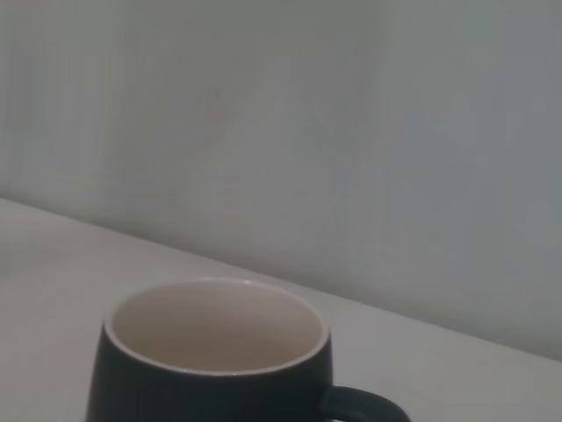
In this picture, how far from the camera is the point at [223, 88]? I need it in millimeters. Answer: About 477 millimeters.
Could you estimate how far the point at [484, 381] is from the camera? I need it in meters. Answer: The depth is 0.370 meters.
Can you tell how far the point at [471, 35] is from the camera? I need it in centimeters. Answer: The camera is 38.5 centimeters from the point at [471, 35].
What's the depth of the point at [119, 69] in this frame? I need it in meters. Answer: Roughly 0.518 meters.
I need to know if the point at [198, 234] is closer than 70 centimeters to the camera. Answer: yes
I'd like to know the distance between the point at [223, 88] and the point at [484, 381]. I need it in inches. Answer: Somewhere around 12.5 inches.
